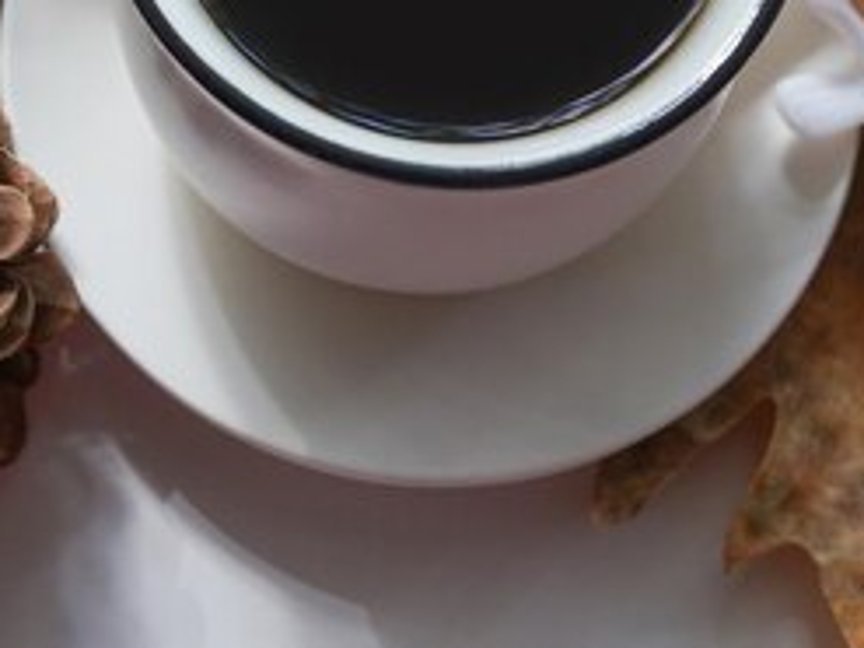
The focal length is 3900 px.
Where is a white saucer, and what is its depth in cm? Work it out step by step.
Location: (369, 341)
Edge pixels: (19, 152), (753, 348)
Size in the image = sqrt((753 - 19)^2 + (348 - 152)^2) = 760 px
Actual size ≈ 11.5 cm
Depth = focal length * actual size / size in the image = 3900 * 11.5 / 760 = 59.0 cm
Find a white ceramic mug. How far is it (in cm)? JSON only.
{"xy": [494, 176], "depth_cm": 52.6}
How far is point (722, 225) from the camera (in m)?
0.59
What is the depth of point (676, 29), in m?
0.55
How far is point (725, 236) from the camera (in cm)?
59.3
